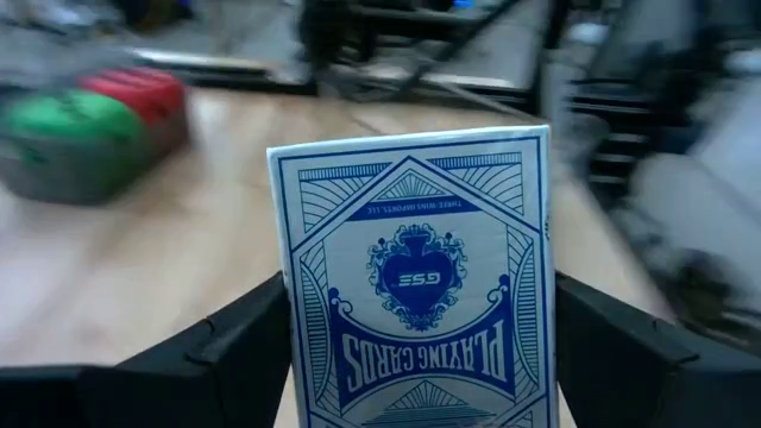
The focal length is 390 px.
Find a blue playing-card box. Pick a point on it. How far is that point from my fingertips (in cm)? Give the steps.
Where the fingertips would meet: at (419, 285), depth ≈ 11.0 cm
Blue playing-card box: at (413, 212), depth ≈ 9.0 cm
Forward = object depth - fingertip depth = 9.0 - 11.0 = -2.0 cm
Right of the fingertips ≈ -0.3 cm
Down from the fingertips ≈ -2.0 cm
Total distance = sqrt(forward^2 + right^2 + down^2) = sqrt((-2.0)^2 + (-0.3)^2 + (-2.0)^2) = 2.8 cm
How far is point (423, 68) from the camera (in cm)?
62.2
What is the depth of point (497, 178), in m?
0.089
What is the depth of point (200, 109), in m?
0.595
